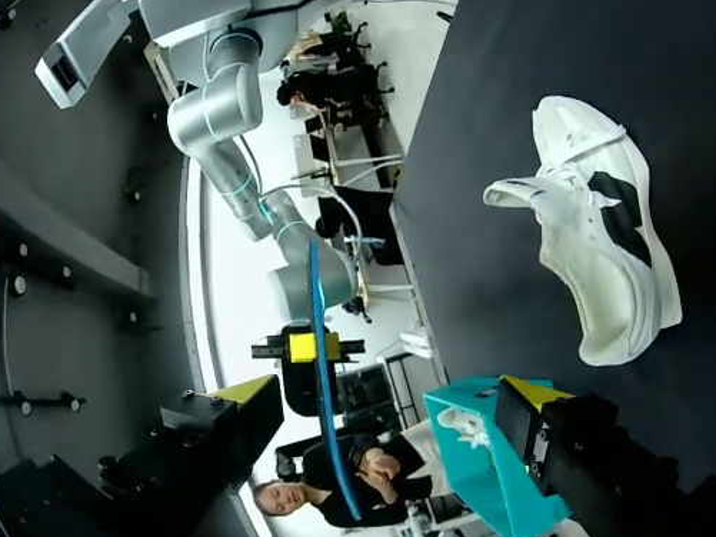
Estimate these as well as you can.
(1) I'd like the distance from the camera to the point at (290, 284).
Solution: 0.52 metres
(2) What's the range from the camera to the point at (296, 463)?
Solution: 2.08 metres
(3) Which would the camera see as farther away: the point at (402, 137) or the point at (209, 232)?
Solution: the point at (209, 232)
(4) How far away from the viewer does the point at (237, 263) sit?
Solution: 3.40 metres
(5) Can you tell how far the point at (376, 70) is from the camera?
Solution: 3.16 metres
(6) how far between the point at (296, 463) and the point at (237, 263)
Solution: 2.30 metres
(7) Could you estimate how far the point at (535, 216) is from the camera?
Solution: 0.38 metres
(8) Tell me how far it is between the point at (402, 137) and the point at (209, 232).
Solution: 2.57 metres
